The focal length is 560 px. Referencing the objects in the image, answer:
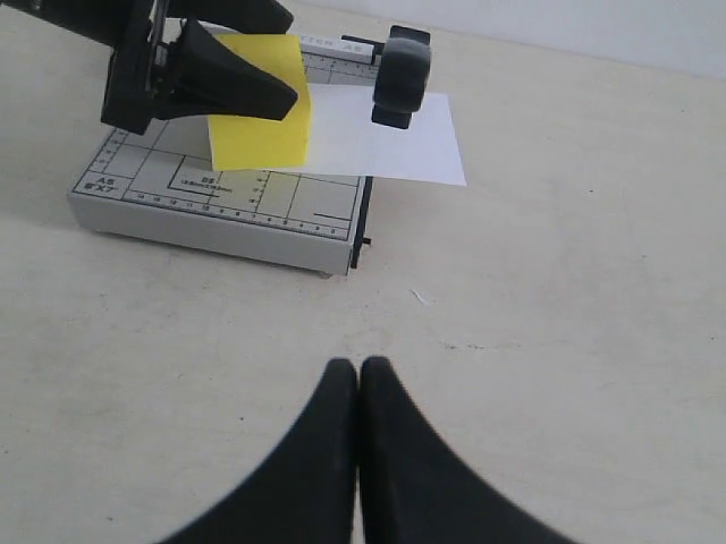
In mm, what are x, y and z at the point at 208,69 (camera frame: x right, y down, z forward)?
(-80, -92, 293)

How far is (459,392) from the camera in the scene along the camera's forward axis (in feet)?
1.072

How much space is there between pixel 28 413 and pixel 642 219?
1.433 feet

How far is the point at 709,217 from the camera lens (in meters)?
0.458

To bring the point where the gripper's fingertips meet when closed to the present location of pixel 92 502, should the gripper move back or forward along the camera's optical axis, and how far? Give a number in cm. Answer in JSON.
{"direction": "forward", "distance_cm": 14.7}

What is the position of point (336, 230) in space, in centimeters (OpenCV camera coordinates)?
(-1.6, -1.0, 34.8)

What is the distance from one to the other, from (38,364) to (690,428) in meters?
0.372

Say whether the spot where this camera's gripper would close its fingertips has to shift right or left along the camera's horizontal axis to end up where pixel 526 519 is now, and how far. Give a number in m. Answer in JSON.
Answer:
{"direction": "right", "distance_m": 0.019}

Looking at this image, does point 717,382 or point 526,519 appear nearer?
point 526,519

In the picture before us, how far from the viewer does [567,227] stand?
430 mm

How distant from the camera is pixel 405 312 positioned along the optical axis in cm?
36.0

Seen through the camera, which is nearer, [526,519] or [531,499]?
[526,519]

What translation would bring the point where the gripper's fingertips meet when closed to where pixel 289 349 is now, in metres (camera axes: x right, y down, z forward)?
(-0.042, 0.029, 0.213)

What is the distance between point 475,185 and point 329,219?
151mm

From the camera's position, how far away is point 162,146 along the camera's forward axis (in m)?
0.380

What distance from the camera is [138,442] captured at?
0.288 metres

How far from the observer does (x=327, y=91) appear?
1.458 feet

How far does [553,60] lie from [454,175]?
0.285 metres

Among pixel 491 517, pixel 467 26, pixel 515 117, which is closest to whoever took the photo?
pixel 491 517

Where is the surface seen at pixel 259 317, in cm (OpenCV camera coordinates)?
(-6.3, 4.4, 34.4)

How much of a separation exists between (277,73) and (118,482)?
0.795ft

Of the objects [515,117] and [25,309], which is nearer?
[25,309]

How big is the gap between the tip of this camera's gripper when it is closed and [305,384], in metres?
0.206

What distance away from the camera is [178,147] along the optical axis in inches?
15.00

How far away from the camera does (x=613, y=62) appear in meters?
0.609

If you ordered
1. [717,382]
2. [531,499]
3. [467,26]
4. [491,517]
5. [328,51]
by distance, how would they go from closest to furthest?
[491,517] → [531,499] → [717,382] → [328,51] → [467,26]

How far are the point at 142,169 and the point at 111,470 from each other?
0.184 m
